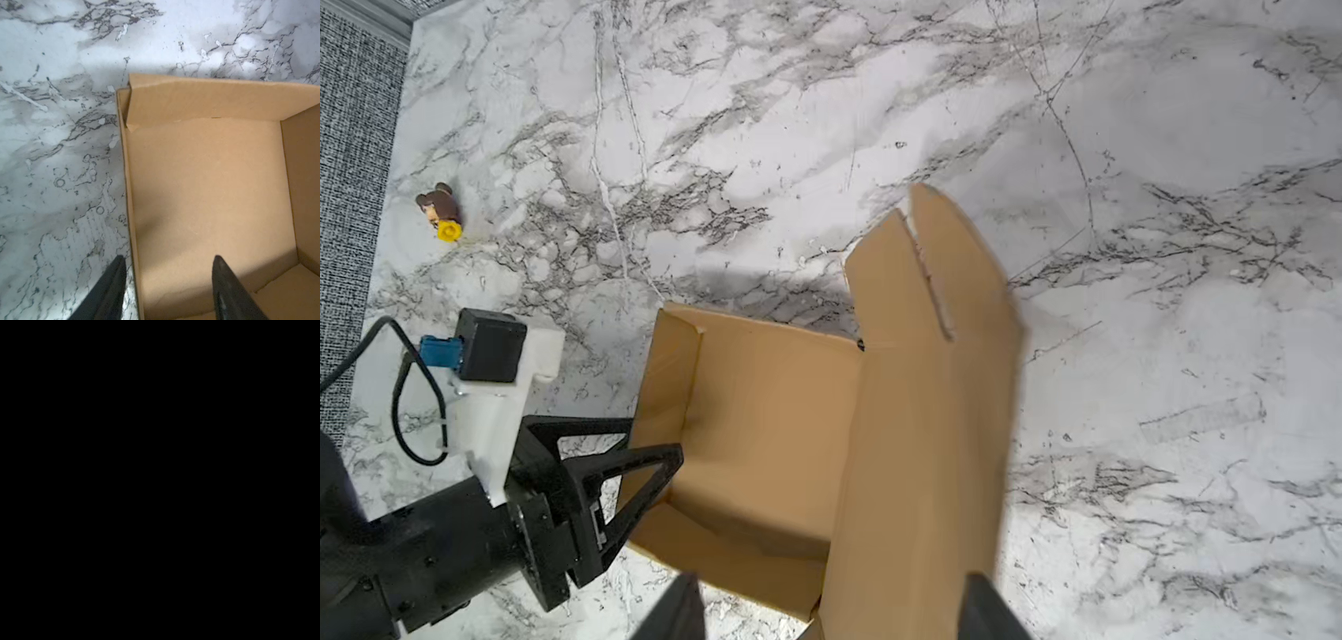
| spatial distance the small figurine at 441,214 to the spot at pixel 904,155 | 500 mm |
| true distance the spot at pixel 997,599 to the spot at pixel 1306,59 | 357 mm |
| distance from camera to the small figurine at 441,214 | 562 mm |
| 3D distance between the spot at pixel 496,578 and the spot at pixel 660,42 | 428 mm |
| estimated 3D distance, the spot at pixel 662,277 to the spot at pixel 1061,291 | 312 mm |
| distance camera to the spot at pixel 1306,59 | 287 mm |
